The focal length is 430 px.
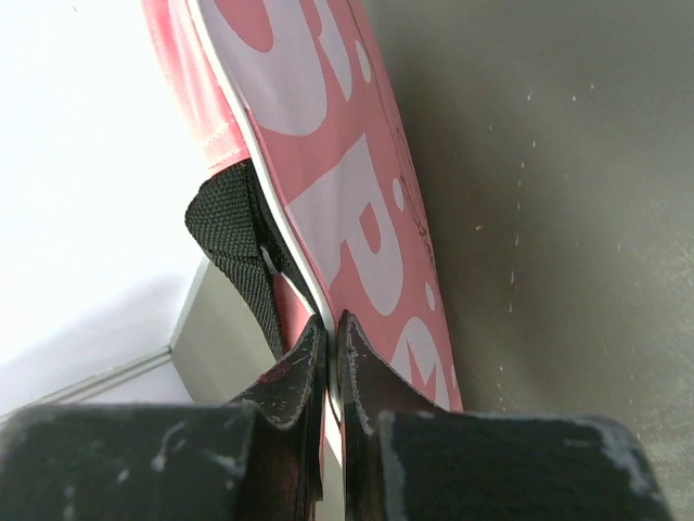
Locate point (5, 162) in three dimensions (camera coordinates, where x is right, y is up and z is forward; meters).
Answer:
(-0.289, 0.086, 0.355)

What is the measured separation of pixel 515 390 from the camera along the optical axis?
319mm

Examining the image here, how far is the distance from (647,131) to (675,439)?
180mm

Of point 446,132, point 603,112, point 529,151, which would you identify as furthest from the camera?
point 446,132

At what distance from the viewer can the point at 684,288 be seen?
225 millimetres

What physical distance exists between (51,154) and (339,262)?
13.94 inches

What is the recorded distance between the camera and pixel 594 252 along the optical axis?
9.91 inches

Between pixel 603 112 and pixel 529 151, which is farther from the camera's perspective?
pixel 529 151

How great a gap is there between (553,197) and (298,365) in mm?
220

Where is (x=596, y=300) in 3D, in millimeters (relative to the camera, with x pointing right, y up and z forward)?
(153, -22, 258)

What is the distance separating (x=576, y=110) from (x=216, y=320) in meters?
0.59

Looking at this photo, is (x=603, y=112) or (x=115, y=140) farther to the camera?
(x=115, y=140)

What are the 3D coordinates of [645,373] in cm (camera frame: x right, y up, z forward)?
(17.8, -6.5, 25.1)

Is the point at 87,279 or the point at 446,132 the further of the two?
the point at 87,279

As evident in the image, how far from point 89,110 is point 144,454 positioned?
40.9 cm

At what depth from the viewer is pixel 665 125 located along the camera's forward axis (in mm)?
211

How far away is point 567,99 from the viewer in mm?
238

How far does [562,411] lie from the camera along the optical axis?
0.29m

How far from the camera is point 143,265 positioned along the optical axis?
612mm

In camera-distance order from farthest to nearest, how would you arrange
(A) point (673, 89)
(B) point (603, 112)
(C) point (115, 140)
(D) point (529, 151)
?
1. (C) point (115, 140)
2. (D) point (529, 151)
3. (B) point (603, 112)
4. (A) point (673, 89)

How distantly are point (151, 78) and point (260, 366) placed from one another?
0.40m

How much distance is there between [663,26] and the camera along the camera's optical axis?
0.20m

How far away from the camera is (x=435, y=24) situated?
11.05 inches
